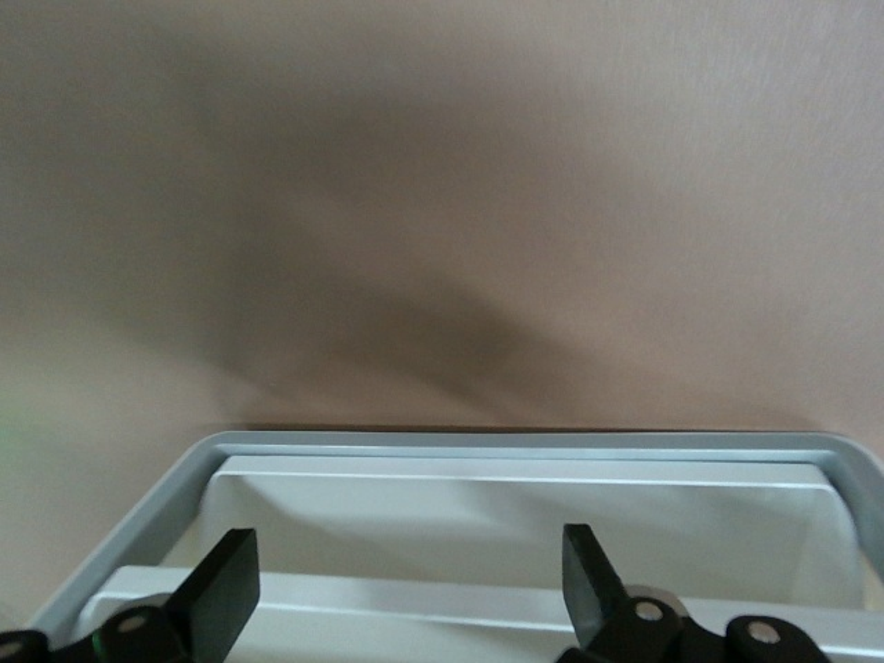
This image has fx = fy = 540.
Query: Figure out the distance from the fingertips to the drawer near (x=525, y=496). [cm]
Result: roughly 6.7cm
